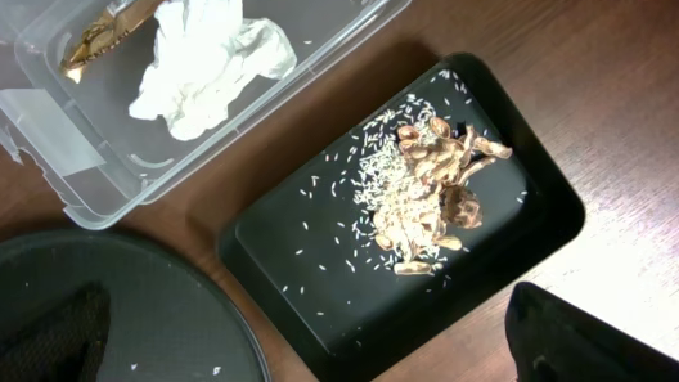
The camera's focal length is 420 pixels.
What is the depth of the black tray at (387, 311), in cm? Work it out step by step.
Actual size ~ 28.5 cm
Edge pixels: (271, 318), (531, 132)
Size in pixels = sqrt((531 - 271)**2 + (318 - 132)**2) = 320 px
Distance from the camera = focal length * actual size / size in pixels = 420 * 28.5 / 320 = 37.4 cm
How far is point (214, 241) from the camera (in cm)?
39.2
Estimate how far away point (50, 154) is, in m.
0.294
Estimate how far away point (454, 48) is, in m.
0.371
